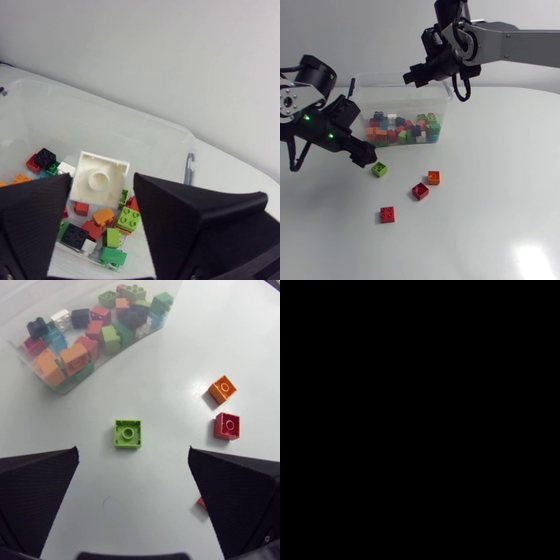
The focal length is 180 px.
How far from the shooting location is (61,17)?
1.271ft

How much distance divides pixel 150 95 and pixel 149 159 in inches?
10.62

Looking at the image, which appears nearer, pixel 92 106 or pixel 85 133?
pixel 92 106

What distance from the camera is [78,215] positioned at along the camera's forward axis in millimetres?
269

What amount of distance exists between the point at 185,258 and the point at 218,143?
0.500 m

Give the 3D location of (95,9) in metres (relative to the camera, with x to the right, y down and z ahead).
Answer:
(-0.098, -0.337, 0.353)

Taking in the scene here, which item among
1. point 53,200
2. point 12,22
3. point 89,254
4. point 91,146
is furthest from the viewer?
point 12,22

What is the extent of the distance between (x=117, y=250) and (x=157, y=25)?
1.444 feet

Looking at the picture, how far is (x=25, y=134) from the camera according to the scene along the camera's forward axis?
27.0 cm

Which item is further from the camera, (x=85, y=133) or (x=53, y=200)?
(x=85, y=133)

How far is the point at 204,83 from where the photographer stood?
40.6 cm

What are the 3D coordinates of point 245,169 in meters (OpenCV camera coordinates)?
(0.322, 0.091, 0.461)

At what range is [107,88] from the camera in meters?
0.515

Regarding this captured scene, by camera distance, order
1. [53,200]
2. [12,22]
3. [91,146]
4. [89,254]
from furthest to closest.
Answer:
[12,22]
[91,146]
[89,254]
[53,200]

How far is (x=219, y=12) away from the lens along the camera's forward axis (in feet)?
0.919

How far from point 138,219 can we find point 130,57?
0.377 metres

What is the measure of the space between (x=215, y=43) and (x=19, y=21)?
2.099ft

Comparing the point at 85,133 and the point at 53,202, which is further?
the point at 85,133

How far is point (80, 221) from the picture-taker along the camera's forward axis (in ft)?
0.874

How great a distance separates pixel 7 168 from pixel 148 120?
25.1 centimetres

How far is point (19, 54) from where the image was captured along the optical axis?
0.524 m

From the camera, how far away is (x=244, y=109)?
0.404 metres

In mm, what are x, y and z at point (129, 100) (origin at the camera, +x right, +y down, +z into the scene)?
(-30, -117, 518)
